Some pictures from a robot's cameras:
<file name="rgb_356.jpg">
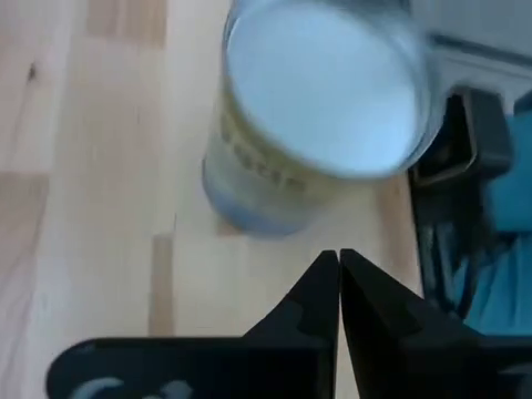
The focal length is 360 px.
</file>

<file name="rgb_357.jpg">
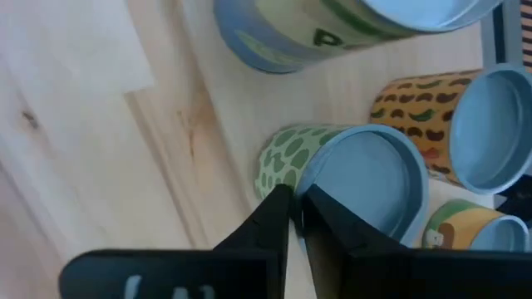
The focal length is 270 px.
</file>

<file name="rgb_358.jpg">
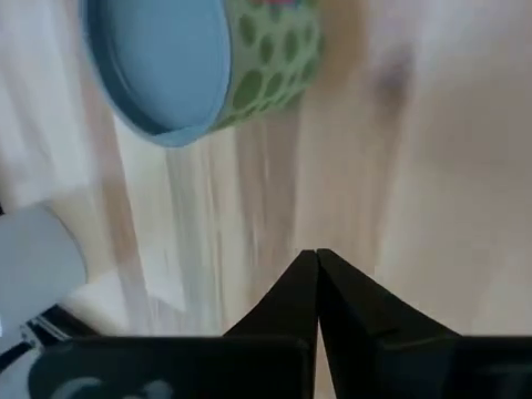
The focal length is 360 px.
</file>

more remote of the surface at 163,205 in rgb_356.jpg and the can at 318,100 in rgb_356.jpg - The surface at 163,205 in rgb_356.jpg
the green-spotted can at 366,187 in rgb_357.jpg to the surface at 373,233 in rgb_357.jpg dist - 5.6 cm
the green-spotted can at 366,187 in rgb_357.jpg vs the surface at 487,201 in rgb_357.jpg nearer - The green-spotted can at 366,187 in rgb_357.jpg
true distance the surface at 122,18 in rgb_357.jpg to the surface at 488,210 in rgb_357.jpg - 27.7 cm
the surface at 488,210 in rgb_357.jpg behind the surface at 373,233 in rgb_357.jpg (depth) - 12.5 cm
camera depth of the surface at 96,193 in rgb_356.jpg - 16.4 cm
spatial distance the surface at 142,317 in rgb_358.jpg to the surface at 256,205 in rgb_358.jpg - 18.6 cm
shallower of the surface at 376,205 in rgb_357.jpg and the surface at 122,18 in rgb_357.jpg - The surface at 376,205 in rgb_357.jpg
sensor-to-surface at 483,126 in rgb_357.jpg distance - 14.1 cm
